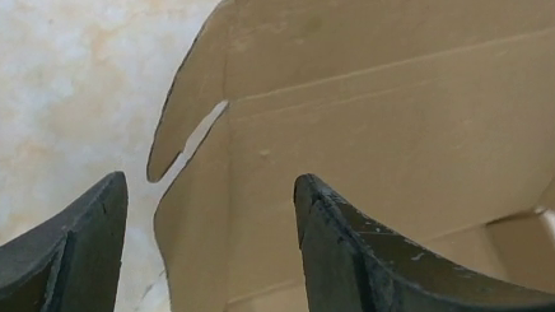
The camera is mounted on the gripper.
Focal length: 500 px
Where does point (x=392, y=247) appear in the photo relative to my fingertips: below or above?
Below.
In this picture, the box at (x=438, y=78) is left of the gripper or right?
Right.
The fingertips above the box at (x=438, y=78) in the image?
No.
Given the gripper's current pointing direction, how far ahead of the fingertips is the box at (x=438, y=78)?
8.6 cm.
